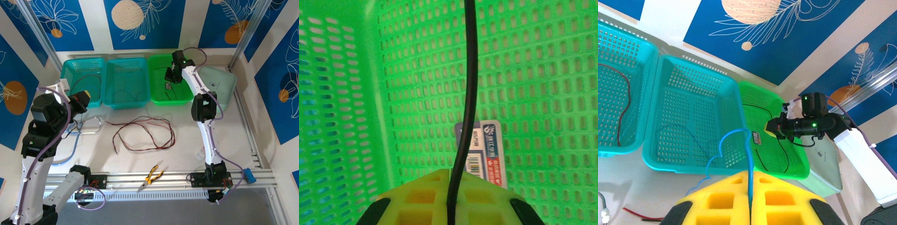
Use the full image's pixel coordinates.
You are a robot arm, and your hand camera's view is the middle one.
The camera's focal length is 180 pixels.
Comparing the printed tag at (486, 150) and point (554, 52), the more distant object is the printed tag at (486, 150).
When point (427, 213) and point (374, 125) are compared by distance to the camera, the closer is point (427, 213).
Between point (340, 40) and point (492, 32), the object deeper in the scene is point (340, 40).
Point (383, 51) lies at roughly 16.4 cm from the camera.
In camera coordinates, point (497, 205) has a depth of 6.0 cm.
